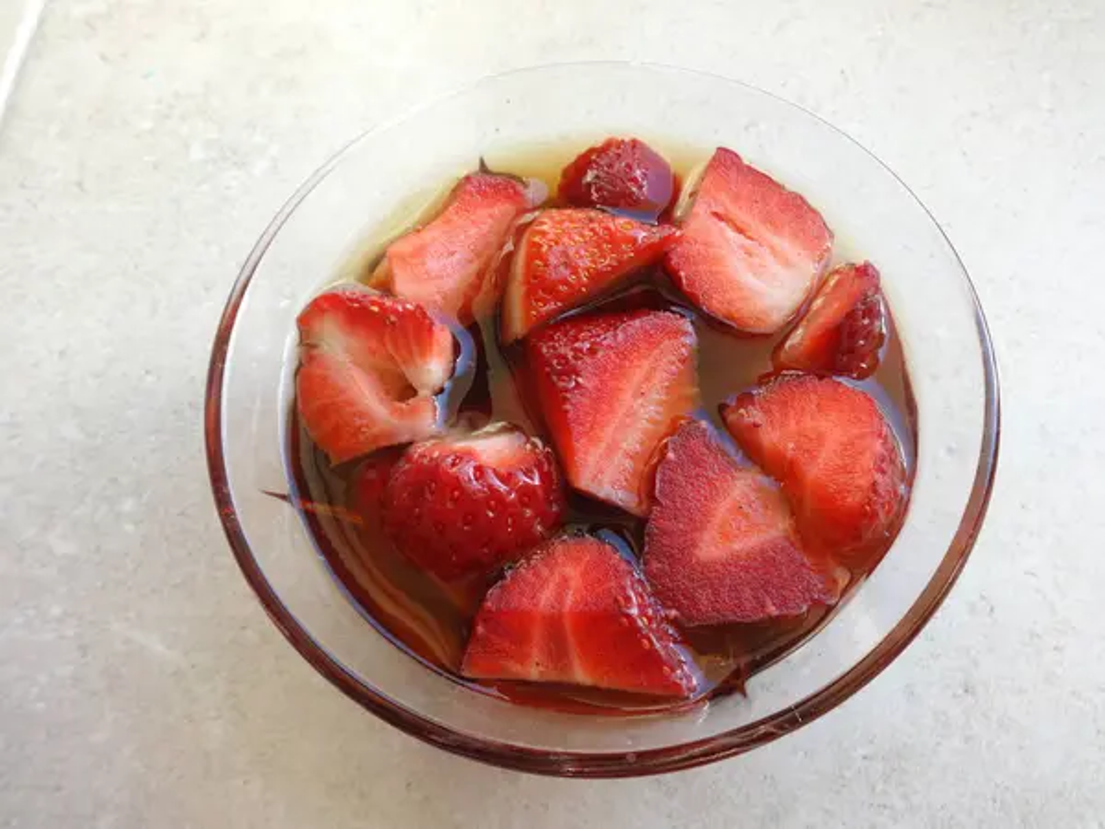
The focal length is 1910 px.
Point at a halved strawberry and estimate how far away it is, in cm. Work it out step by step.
Position in the image: (577, 625)
Opposite edges: (481, 607), (682, 649)
Span in the image = sqrt((682 - 481)**2 + (649 - 607)**2) = 205 px
Actual span ~ 3.1 cm
Depth = focal length * actual span / span in the image = 1910 * 3.1 / 205 = 28.9 cm
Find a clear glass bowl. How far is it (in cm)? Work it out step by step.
Position in the image: (533, 129)
Opposite edges: (207, 417), (997, 400)
Span in the image = sqrt((997 - 207)**2 + (417 - 400)**2) = 790 px
Actual span ~ 12.8 cm
Depth = focal length * actual span / span in the image = 1910 * 12.8 / 790 = 30.9 cm
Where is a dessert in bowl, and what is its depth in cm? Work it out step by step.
Position in the image: (601, 419)
Opposite edges: (209, 435), (993, 402)
Span in the image = sqrt((993 - 209)**2 + (435 - 402)**2) = 785 px
Actual span ~ 12.4 cm
Depth = focal length * actual span / span in the image = 1910 * 12.4 / 785 = 30.2 cm
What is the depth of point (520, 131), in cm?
33.2
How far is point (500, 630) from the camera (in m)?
0.286
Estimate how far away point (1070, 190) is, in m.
0.348
